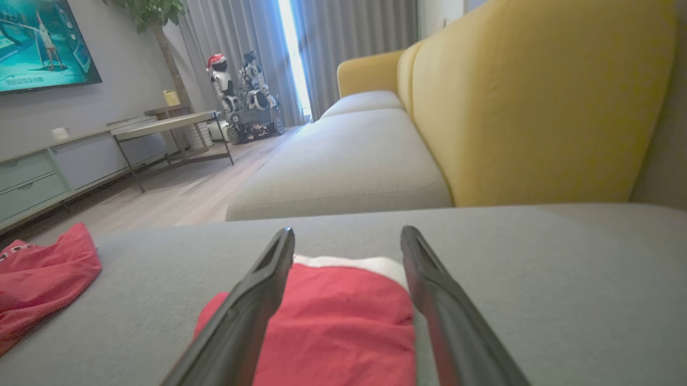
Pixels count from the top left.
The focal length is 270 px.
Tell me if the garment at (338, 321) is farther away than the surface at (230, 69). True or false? False.
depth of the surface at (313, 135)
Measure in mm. Close to 1080mm.
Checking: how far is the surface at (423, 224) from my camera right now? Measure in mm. That's 369mm.
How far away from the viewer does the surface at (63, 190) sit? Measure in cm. The depth is 176.6cm.
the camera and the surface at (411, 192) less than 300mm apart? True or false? False.
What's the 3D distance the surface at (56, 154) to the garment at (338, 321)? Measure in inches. approx 101.3in
